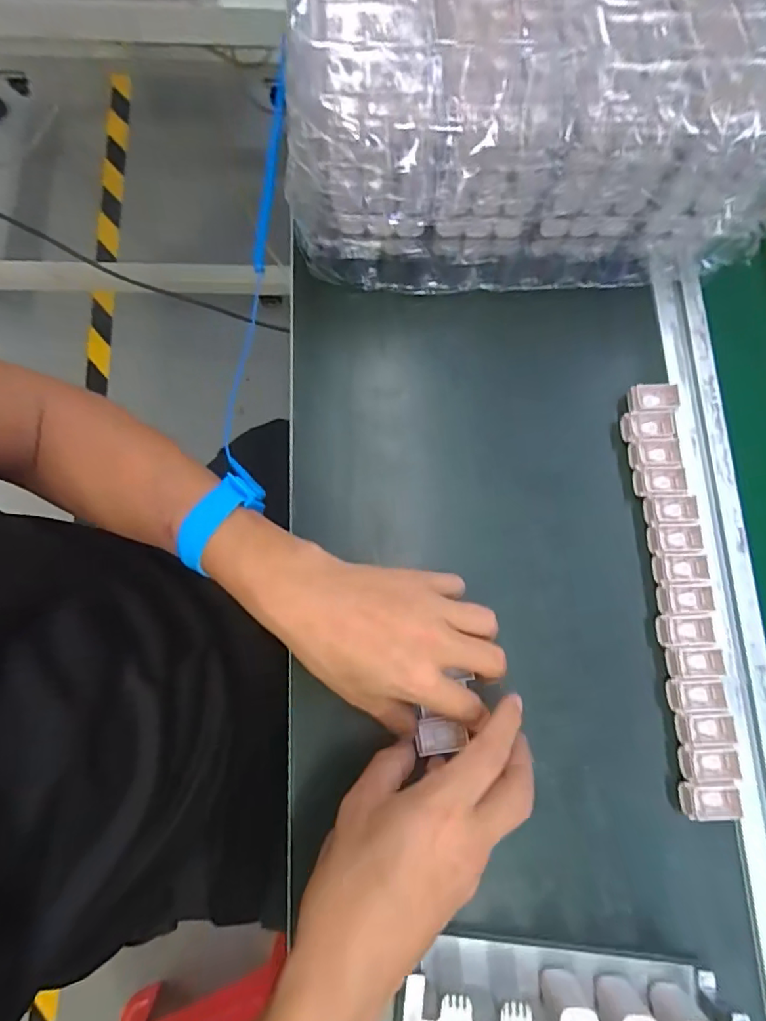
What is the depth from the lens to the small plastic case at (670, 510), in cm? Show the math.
Edges: (642, 511), (697, 509)
Real size parallel to the image plane ≈ 4.0 cm
Size in the image = √((697 - 642)² + (511 - 509)²) = 55 px
Focal length ≈ 520 px
Depth = focal length × real size / size in the image = 520 × 4.0 / 55 = 37.8 cm
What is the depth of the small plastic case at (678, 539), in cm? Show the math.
Edges: (647, 540), (702, 539)
Real size parallel to the image plane ≈ 4.1 cm
Size in the image = √((702 - 647)² + (540 - 539)²) = 55 px
Depth = focal length × real size / size in the image = 520 × 4.1 / 55 = 38.8 cm
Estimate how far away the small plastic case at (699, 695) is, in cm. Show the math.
Edges: (666, 696), (726, 694)
Real size parallel to the image plane ≈ 4.1 cm
Size in the image = √((726 - 666)² + (696 - 694)²) = 60 px
Depth = focal length × real size / size in the image = 520 × 4.1 / 60 = 35.5 cm
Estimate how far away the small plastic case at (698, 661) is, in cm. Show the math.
Edges: (665, 664), (723, 660)
Real size parallel to the image plane ≈ 4.0 cm
Size in the image = √((723 - 665)² + (664 - 660)²) = 58 px
Depth = focal length × real size / size in the image = 520 × 4.0 / 58 = 35.9 cm
